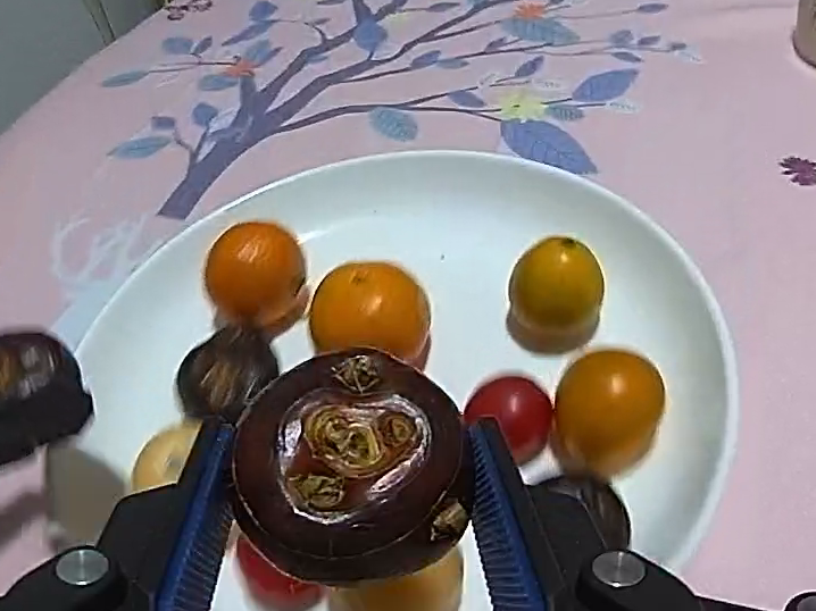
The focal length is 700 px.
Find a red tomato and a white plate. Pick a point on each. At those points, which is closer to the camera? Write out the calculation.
Red tomato: at (509, 400), depth ≈ 22.6 cm
White plate: at (452, 216), depth ≈ 32.7 cm
Depths: 22.6 < 32.7
Answer: red tomato
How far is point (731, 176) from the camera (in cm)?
33.1
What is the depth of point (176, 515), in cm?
9.0
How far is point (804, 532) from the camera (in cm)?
19.1
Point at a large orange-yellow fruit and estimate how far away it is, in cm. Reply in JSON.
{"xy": [610, 395], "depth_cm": 20.8}
